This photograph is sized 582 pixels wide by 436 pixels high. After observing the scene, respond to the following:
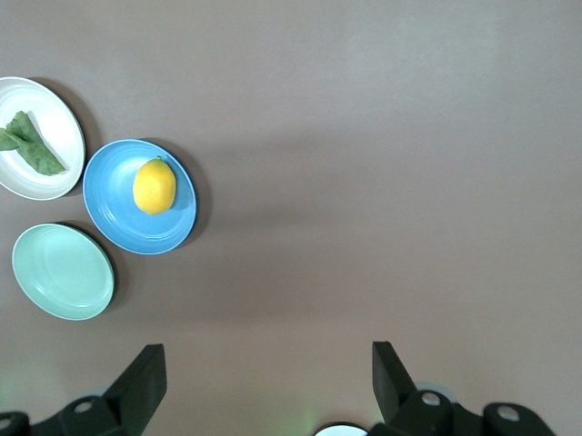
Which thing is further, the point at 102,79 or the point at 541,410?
the point at 541,410

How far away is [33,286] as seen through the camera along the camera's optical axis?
67.7 centimetres

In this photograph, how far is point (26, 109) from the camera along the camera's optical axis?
57.8 centimetres

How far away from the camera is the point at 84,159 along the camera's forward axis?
1.922 ft

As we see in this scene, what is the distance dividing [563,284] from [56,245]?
88.6 cm

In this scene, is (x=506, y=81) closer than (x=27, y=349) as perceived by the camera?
Yes

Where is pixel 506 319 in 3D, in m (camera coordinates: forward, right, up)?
(0.593, 0.362, -0.170)

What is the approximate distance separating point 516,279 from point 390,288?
7.90 inches

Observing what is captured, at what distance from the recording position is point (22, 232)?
670 millimetres

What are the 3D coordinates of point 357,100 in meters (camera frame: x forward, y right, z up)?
(0.519, 0.095, 0.176)

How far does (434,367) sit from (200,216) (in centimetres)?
50.3

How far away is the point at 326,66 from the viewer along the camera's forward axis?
1.675ft

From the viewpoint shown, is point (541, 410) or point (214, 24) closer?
point (214, 24)

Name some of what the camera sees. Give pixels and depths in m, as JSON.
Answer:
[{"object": "lemon", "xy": [155, 186], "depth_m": 0.536}, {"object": "lettuce", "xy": [26, 143], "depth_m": 0.582}, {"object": "blue plate", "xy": [115, 210], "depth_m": 0.619}]

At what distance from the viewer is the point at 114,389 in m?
0.115

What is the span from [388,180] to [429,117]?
0.108 m

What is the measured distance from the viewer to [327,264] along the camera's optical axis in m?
0.606

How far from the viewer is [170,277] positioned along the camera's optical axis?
658 millimetres
